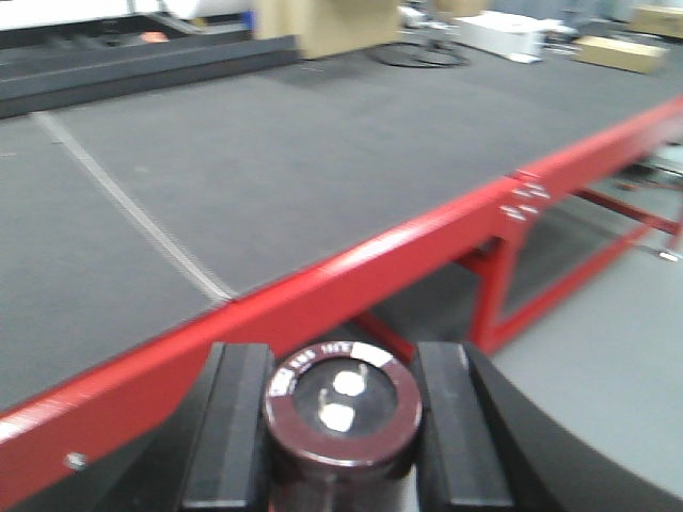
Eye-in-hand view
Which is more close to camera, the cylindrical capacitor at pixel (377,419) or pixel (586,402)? Of the two, the cylindrical capacitor at pixel (377,419) and pixel (586,402), the one nearest the camera is the cylindrical capacitor at pixel (377,419).
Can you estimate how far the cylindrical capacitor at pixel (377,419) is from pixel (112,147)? The straight-line distance between pixel (112,147) and the cylindrical capacitor at pixel (377,419) is 1072 millimetres.
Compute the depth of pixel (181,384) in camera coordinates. In camera coordinates, pixel (181,384) has a depth of 600 millimetres.
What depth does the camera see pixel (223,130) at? Pixel (223,130) appears at a camera distance of 1119 millimetres.
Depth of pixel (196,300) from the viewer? The camera sees pixel (196,300) at a depth of 645 millimetres.
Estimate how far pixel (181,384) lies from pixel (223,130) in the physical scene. The distance separating pixel (223,130) and pixel (181,384) is roughly 655 millimetres.
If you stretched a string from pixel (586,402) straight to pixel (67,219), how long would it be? In the real scene, pixel (586,402) and pixel (67,219) are separated by 1300 millimetres, point to point.
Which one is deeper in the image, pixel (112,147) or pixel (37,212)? As for pixel (37,212) and pixel (112,147), the farther away is pixel (112,147).
